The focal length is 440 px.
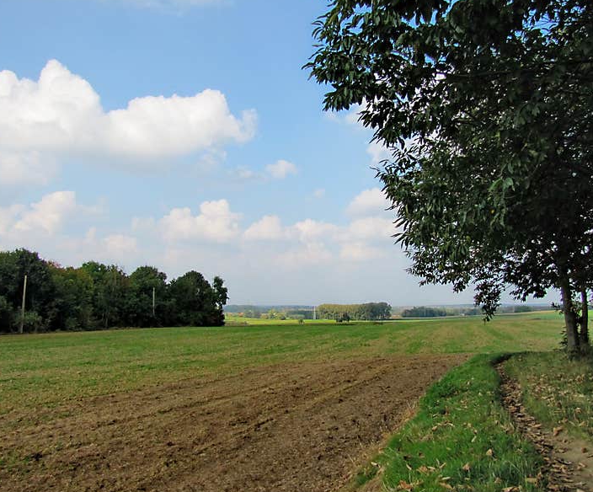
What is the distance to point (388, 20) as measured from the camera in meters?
4.54

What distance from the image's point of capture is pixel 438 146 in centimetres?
745

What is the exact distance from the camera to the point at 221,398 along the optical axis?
12.9 metres

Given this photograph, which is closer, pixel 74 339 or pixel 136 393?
pixel 136 393

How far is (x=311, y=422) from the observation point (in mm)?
9895

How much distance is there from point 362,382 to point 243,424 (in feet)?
22.7

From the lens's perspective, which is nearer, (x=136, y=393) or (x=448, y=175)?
(x=448, y=175)

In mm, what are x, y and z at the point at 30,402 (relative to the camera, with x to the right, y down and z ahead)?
(-7525, 4448, 12733)

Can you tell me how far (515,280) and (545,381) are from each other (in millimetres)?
4887

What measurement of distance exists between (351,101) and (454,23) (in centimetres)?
136

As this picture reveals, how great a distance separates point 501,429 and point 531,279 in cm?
987

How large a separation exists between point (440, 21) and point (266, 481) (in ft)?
21.3

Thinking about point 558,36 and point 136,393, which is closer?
point 558,36

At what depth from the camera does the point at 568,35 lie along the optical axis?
5.76 m

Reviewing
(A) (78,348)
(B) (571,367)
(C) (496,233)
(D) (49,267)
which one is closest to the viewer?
(C) (496,233)

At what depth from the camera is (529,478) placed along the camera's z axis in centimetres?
462

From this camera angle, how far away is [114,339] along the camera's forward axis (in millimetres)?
44053

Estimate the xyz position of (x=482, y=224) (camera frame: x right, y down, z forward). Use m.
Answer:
(2.58, -0.30, 5.95)

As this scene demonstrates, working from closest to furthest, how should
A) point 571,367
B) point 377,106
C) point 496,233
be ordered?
point 377,106 < point 496,233 < point 571,367

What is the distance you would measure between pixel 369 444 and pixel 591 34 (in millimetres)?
7297

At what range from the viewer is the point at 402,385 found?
14916 millimetres

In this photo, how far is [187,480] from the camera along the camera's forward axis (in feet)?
21.6

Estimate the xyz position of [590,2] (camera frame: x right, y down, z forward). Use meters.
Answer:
(3.61, -2.99, 5.26)
